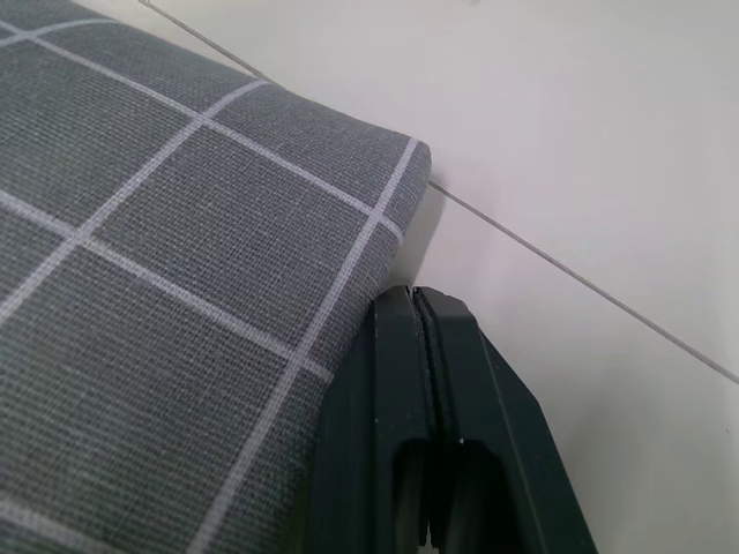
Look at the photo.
How far back from the lens is pixel <266, 211>? Report lengths in centimeters.
8.6 cm

In this picture, how far from the camera is pixel <133, 195>? Report lengths in centimeters.
8.0 cm

What's the camera's distance to the pouch at <174, 230>? Report lengths in centimeters.
7.9 cm

Range to pixel <202, 481>? Report lengths in centimeters.
6.3 cm

